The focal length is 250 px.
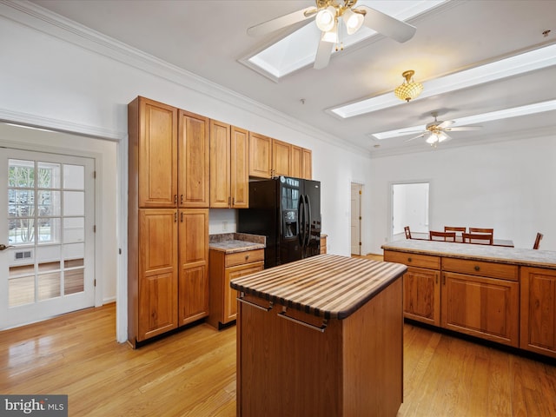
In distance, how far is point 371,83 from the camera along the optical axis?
3.15m

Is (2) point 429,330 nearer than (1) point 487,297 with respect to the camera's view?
No

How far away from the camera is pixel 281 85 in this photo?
127 inches

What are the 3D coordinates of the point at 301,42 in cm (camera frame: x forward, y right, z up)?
(269, 26, 178)

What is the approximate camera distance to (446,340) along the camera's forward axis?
2.55 meters

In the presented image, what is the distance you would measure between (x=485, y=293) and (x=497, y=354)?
21.4 inches

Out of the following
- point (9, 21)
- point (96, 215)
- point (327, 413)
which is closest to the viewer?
point (327, 413)

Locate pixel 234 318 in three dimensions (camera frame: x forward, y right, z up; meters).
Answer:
(2.83, -0.49, -1.24)

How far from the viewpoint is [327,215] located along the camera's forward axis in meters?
5.27

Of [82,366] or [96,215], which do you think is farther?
[96,215]

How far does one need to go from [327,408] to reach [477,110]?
4773mm

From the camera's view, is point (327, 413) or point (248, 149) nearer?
point (327, 413)

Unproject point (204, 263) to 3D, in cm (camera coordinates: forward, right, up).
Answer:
(282, -83, -62)

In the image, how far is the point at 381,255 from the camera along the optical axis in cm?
661

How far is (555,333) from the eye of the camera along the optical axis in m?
2.06

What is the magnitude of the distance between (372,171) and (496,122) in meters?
2.86

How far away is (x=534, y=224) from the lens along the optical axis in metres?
4.83

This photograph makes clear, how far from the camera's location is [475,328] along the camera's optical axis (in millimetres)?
2414

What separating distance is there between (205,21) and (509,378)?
150 inches

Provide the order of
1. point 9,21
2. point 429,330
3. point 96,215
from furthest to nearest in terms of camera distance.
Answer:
point 96,215, point 429,330, point 9,21

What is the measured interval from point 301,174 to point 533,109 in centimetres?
391

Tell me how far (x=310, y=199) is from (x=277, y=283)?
7.91ft

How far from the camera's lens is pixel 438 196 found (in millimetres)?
5918
